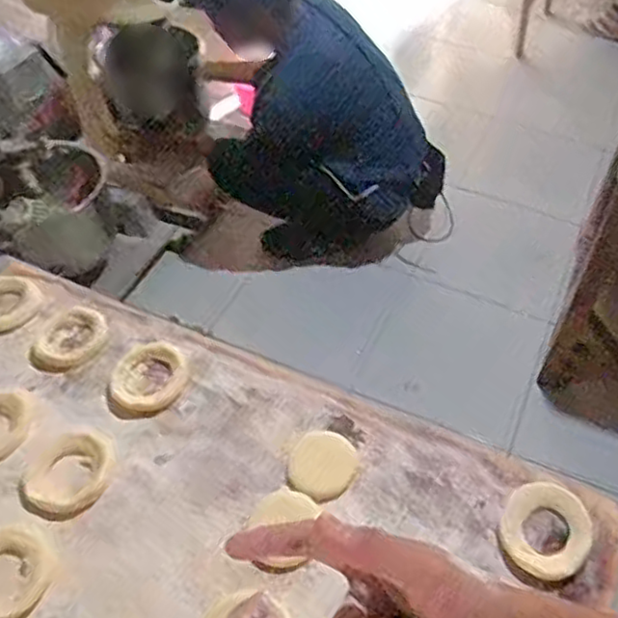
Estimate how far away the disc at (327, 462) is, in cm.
53.5
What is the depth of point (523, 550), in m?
0.510
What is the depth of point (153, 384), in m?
0.581
